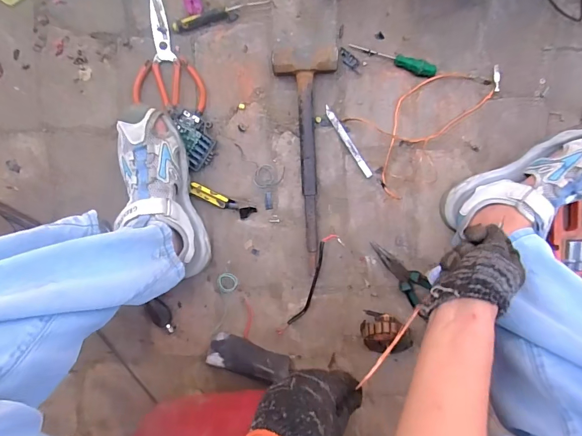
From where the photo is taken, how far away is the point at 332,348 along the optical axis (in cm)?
65.0

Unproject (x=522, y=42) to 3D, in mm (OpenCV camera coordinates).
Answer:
(383, -290, 617)

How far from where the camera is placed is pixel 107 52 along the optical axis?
581mm

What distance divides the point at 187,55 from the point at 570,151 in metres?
0.57

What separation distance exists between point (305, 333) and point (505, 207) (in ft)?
1.21

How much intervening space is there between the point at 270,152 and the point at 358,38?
0.765 ft

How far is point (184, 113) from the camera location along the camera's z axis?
1.914ft

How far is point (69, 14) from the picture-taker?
1.870 ft

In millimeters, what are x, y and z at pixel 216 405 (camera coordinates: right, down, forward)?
(-108, 273, 544)

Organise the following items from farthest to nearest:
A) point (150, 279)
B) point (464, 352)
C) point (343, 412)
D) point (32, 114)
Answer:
point (32, 114)
point (150, 279)
point (343, 412)
point (464, 352)

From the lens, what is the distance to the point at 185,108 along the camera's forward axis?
58.9 cm

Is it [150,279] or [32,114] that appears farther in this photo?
[32,114]

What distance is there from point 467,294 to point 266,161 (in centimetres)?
37.4

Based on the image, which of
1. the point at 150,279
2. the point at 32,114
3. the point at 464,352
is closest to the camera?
the point at 464,352

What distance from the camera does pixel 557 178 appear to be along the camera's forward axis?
0.51 meters

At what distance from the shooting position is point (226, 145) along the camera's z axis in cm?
60.8

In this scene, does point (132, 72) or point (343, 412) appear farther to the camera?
point (132, 72)

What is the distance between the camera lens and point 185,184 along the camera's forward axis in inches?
22.62

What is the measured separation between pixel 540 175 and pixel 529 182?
0.01 m

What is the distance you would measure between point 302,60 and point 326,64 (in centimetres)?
3.8

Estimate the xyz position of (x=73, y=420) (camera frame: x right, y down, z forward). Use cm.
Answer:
(-37.0, 34.4, 63.6)

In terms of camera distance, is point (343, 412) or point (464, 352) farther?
point (343, 412)

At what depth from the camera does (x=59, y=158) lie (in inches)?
23.10
